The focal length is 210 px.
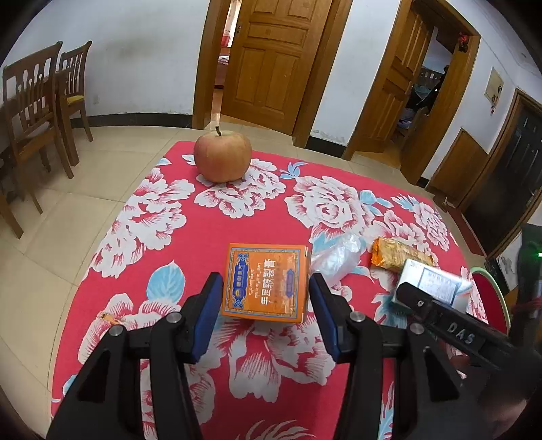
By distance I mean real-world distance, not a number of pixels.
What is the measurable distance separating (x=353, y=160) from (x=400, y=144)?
1.723 m

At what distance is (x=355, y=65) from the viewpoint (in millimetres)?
1113

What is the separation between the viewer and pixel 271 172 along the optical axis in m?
0.291

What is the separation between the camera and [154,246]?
0.553 ft

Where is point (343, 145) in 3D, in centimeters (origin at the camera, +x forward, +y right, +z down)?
(164.3, 65.0, -69.0)

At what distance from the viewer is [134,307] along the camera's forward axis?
0.126 metres

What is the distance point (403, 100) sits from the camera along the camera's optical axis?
1.678 meters

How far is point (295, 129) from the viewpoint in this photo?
1699 mm

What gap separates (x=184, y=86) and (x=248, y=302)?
5.745ft

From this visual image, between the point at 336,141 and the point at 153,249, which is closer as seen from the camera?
the point at 153,249

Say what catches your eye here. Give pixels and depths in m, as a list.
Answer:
- apple [223, 156]: 0.214 m
- red flowered tablecloth [237, 223]: 0.210 m
- orange box [266, 283]: 0.106 m

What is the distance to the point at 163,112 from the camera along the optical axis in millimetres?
1423

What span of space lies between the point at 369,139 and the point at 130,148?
226.4cm

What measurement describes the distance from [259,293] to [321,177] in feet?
0.821

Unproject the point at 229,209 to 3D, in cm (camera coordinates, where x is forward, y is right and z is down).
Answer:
(22.2, -4.3, -1.6)

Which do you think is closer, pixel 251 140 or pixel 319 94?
pixel 319 94

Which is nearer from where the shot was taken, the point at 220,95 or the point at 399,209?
the point at 399,209

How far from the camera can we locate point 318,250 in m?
0.207
